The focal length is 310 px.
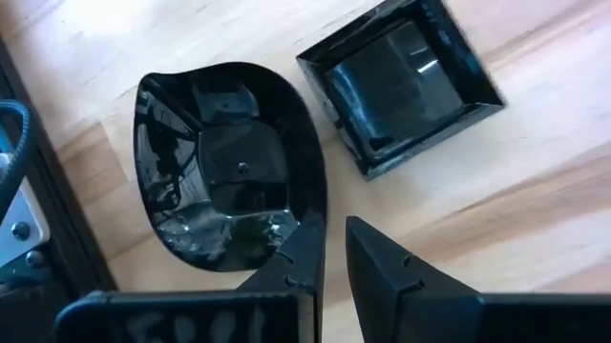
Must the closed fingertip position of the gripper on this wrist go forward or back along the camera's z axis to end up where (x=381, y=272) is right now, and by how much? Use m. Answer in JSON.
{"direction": "back", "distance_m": 0.042}

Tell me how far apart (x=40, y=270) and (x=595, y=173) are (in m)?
0.256

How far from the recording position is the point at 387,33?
0.449 feet

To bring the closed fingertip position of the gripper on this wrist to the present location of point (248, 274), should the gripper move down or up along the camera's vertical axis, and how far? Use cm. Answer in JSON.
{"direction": "down", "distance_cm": 3.2}

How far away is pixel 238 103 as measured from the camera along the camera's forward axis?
141 mm

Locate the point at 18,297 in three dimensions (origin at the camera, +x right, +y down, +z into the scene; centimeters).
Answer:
(-12.5, 5.3, 13.2)

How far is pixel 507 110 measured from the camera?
0.133 meters

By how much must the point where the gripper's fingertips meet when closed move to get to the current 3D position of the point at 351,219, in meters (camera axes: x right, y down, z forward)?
(0.004, -0.004, -0.006)

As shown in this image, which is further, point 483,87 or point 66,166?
point 66,166

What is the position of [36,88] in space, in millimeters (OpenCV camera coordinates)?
(-159, -50, 179)

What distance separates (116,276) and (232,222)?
0.082 meters

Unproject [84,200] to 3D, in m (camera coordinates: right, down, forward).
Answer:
(-0.128, 0.015, 0.175)

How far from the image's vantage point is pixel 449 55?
129 mm

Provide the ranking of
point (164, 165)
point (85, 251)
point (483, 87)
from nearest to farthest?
point (483, 87) → point (164, 165) → point (85, 251)

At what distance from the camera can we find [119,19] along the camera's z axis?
167 mm

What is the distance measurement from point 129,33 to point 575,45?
0.213m

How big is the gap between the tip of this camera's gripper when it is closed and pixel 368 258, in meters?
0.033

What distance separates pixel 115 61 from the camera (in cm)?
16.8

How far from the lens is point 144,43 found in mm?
164

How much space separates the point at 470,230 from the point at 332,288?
0.227ft

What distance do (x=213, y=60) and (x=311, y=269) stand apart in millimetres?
129

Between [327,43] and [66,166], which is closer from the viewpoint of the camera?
[327,43]

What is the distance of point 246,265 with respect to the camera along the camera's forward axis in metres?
0.145

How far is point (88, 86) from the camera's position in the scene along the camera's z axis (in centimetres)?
17.2

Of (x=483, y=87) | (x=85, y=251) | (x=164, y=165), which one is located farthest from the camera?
(x=85, y=251)

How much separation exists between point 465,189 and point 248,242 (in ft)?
0.336

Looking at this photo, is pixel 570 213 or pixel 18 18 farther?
pixel 18 18
